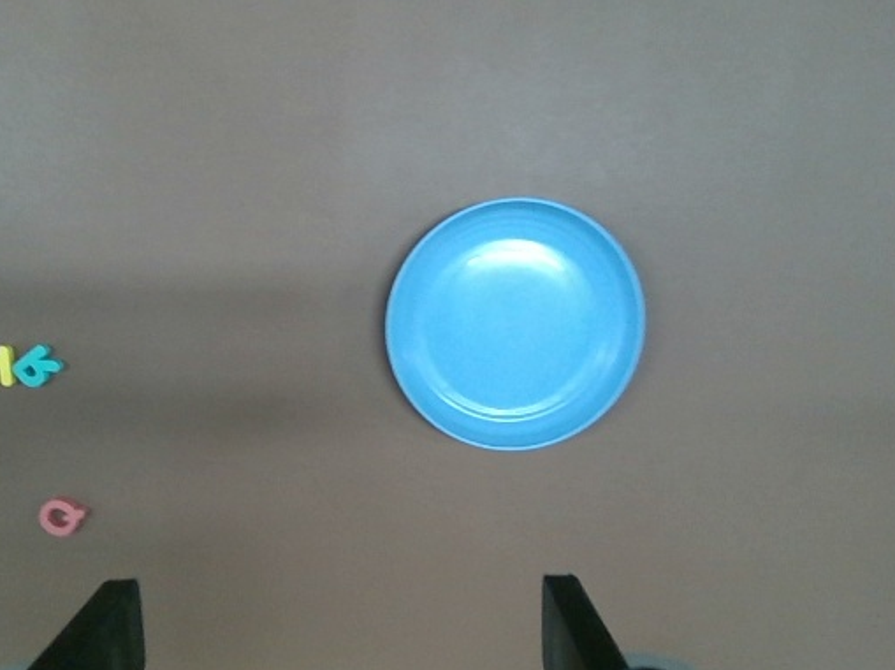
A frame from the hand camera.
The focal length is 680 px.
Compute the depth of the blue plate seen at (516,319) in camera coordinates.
~54.0 cm
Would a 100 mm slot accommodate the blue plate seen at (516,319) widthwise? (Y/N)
N
